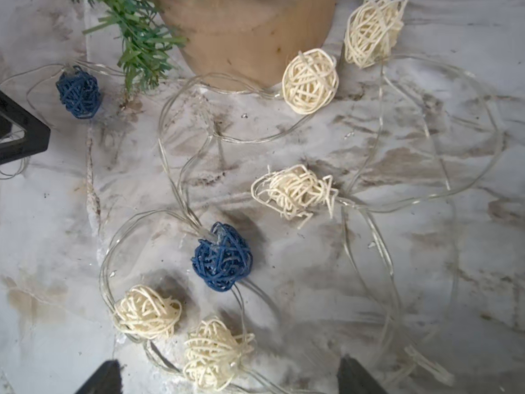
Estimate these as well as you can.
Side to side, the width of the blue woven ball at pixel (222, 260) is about 3.0 cm.
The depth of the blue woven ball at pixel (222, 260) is 15.7 cm.
